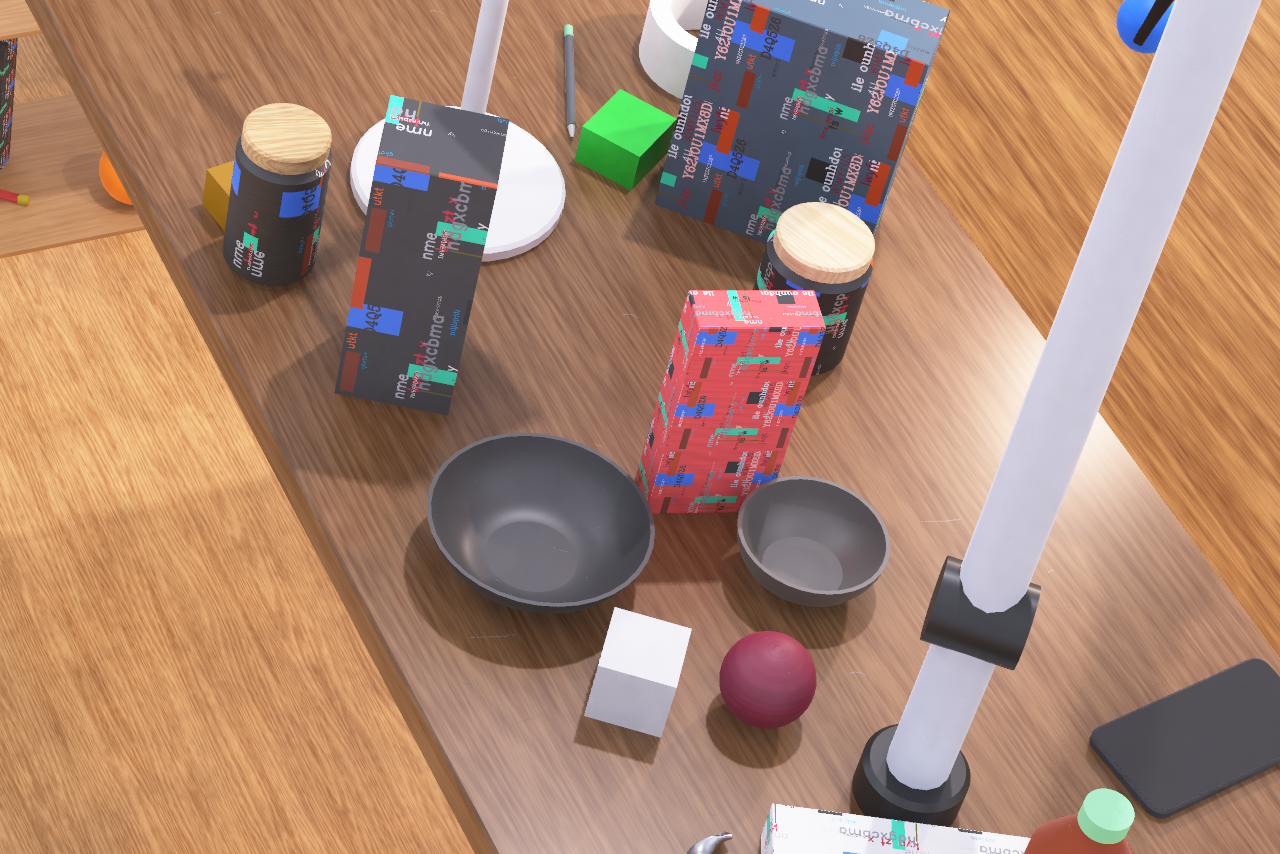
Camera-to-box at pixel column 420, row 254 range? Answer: 211 centimetres.
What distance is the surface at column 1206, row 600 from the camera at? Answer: 224 centimetres.
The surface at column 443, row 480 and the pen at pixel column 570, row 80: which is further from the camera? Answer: The pen at pixel column 570, row 80.
